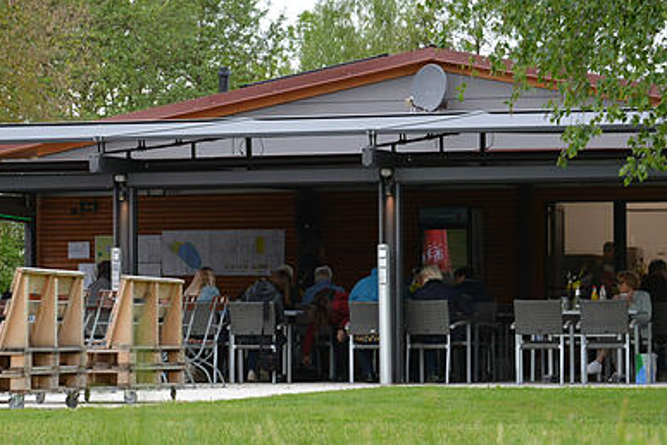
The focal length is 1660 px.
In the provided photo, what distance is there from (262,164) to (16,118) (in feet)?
45.2

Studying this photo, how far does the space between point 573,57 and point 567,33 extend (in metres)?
0.18

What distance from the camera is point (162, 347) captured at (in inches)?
567

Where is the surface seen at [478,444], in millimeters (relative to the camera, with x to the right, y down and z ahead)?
(523, 801, 6054)

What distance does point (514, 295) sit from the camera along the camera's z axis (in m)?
25.0

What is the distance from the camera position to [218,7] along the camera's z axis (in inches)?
1986

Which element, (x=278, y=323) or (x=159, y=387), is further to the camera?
(x=278, y=323)

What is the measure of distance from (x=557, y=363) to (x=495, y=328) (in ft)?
3.46

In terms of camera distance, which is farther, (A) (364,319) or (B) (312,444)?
(A) (364,319)

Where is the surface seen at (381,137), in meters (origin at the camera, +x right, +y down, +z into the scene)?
(0.59, -1.05, 20.61)

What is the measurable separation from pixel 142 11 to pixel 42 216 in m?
19.1

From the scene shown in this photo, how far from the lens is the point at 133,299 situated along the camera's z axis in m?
14.1

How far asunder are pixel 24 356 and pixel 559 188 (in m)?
13.6

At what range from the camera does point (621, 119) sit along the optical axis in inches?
494

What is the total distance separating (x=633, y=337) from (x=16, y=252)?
697 inches

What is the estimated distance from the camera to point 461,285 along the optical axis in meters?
20.7

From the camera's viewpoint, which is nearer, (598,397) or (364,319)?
(598,397)

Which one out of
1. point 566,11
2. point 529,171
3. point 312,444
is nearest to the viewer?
point 312,444

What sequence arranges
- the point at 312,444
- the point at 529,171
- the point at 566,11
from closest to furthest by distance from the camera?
1. the point at 312,444
2. the point at 566,11
3. the point at 529,171

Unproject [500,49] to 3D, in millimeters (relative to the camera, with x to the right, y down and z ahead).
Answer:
(1247, -1295, 12534)

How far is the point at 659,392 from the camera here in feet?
50.6

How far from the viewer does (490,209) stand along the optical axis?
25.2m

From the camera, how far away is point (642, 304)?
19449 millimetres
